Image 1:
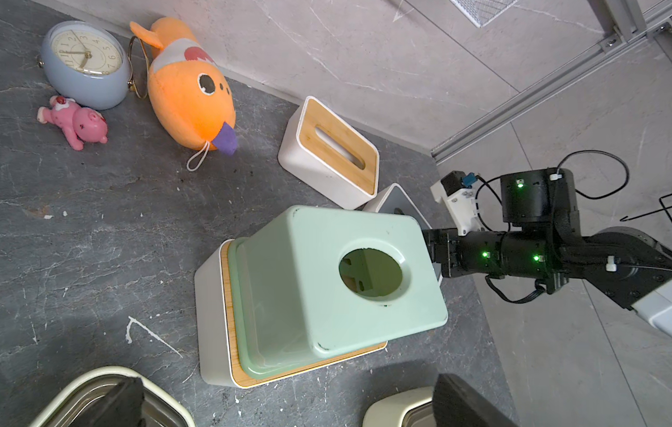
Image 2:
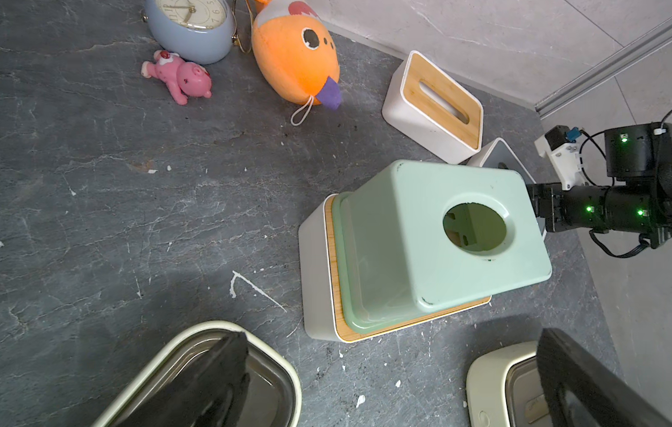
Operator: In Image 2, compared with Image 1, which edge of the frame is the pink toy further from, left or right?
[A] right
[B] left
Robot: B
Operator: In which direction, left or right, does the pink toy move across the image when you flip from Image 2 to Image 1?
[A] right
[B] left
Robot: B
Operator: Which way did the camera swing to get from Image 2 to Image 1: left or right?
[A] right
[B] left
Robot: A
